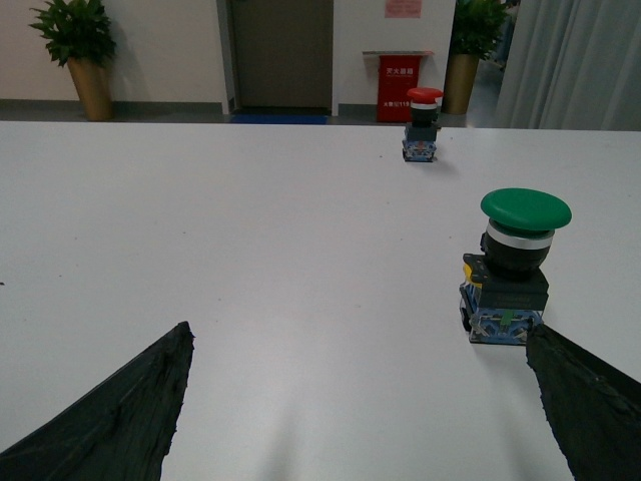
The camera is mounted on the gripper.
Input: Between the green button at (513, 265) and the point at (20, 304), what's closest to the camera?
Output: the green button at (513, 265)
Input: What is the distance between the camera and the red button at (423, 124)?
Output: roughly 43.3 cm
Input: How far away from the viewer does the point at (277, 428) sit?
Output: roughly 17.5 cm
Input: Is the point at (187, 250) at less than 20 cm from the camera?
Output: no
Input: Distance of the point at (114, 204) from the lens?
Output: roughly 36.6 cm
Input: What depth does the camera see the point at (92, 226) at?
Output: roughly 33.0 cm
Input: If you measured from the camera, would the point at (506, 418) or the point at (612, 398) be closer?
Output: the point at (612, 398)
